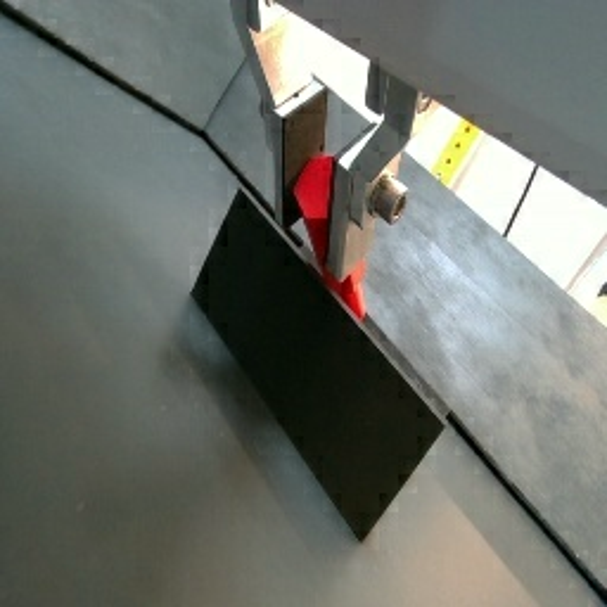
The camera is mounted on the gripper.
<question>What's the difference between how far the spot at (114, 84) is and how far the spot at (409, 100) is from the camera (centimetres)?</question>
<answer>Approximately 28.9 cm.</answer>
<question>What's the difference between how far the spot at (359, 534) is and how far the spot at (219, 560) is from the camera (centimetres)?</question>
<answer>Approximately 4.5 cm.</answer>
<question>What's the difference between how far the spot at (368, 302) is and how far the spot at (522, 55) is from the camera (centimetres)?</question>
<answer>Approximately 33.5 cm.</answer>
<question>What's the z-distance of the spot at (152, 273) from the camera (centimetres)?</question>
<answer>Approximately 17.9 cm.</answer>
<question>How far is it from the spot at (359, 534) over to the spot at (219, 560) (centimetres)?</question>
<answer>Approximately 6.6 cm.</answer>
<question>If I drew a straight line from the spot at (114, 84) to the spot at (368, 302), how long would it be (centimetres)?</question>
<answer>Approximately 31.7 cm.</answer>
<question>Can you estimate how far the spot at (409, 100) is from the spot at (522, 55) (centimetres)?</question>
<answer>Approximately 3.8 cm.</answer>
